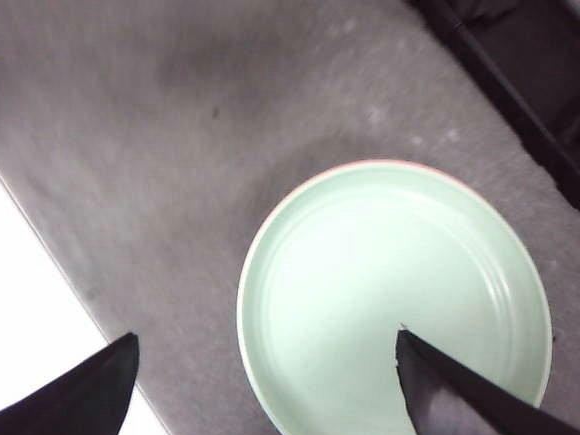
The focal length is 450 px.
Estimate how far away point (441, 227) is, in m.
0.328
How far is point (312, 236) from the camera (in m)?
0.316
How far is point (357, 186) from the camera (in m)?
0.319
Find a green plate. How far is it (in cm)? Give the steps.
Position in the image: (391, 299)
Opposite edges: (261, 405), (512, 230)
Apparent size = √((512 − 261)² + (405 − 230)²) = 306 px
Actual size ≈ 20.2 cm
Depth = focal length × actual size / apparent size = 450 × 20.2 / 306 = 29.7 cm
